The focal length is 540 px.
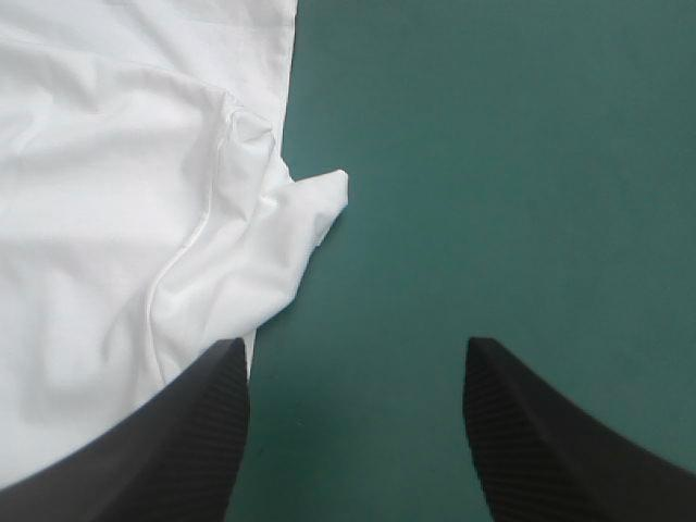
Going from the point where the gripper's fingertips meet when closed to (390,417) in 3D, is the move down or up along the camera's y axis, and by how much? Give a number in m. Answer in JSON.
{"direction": "down", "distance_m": 0.079}

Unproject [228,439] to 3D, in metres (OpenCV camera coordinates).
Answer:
(-0.023, 0.040, 0.105)

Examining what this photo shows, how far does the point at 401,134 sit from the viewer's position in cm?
38.7

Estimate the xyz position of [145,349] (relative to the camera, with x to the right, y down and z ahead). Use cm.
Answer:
(-11.0, 6.2, 29.4)

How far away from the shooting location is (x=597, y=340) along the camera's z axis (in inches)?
14.16

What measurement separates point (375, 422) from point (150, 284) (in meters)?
0.157

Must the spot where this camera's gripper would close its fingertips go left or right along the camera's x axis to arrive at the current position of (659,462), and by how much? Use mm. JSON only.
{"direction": "right", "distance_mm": 41}

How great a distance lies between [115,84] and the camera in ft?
1.164

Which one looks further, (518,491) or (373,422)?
(373,422)

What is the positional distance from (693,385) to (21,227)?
1.440ft

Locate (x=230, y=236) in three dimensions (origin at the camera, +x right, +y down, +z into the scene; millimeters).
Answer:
(-72, 1, 329)

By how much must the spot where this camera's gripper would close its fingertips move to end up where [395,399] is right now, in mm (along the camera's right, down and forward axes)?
(29, 70, 211)

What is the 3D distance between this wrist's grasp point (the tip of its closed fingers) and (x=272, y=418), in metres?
0.219

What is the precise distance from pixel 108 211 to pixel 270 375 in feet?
0.469

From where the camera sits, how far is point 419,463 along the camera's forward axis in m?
0.324

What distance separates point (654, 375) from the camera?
35.7 centimetres

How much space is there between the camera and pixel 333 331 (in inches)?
13.42

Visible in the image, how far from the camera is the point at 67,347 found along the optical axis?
1.028 feet

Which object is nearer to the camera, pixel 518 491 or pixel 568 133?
pixel 518 491

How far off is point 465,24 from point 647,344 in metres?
0.267

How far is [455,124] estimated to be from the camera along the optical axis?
1.294ft

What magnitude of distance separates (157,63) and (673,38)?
40.4 cm

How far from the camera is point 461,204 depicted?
1.235 ft

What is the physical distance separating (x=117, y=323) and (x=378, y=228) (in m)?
0.172
